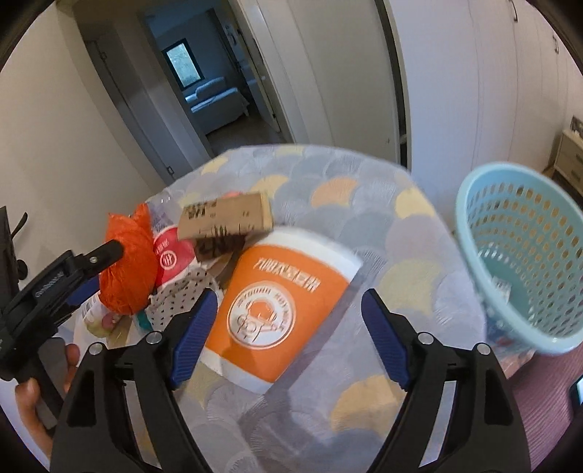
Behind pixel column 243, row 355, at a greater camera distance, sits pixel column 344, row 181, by fourteen centimetres.
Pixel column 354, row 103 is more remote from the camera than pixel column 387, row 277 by forty-seven centimetres.
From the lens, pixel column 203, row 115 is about three hundred four centimetres away.
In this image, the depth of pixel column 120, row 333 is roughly twenty-one centimetres.
